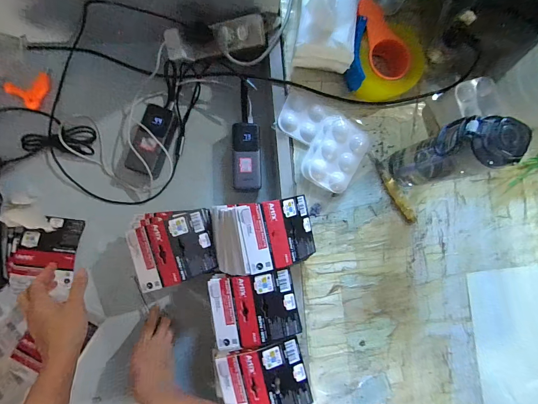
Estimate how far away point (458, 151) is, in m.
0.42
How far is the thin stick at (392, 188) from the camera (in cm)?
55.2
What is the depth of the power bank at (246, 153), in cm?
55.5
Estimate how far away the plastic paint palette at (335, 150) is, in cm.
54.0
